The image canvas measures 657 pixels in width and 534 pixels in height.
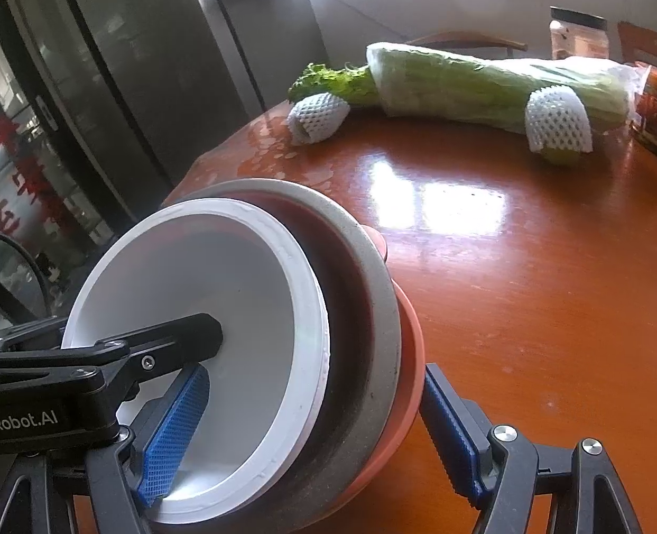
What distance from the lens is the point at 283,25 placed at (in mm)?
844

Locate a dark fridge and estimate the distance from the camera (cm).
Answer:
[119,50], 67.3 cm

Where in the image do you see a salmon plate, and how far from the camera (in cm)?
[412,341], 10.2 cm

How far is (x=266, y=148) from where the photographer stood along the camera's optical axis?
37.3cm

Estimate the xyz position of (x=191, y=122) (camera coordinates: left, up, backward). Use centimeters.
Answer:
(40.3, 43.5, -84.5)

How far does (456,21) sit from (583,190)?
113.6 centimetres

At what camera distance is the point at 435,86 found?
0.277 meters

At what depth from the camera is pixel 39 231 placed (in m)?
0.984

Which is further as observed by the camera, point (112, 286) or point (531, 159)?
point (531, 159)

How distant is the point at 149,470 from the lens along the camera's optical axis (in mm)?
60

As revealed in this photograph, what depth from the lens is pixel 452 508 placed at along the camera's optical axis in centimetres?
10.1

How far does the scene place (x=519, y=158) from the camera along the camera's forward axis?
9.66 inches

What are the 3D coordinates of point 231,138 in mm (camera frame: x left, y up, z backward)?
(140, 189, -437)

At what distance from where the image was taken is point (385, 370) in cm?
8.2

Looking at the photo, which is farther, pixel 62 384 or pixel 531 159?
pixel 531 159

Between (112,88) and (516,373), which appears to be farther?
(112,88)

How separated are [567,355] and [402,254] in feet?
0.388

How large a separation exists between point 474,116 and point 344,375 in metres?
0.310

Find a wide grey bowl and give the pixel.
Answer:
(372,288)

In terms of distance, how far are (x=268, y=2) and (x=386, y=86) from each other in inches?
31.89

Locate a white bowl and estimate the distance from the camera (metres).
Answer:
(213, 288), 0.130 metres
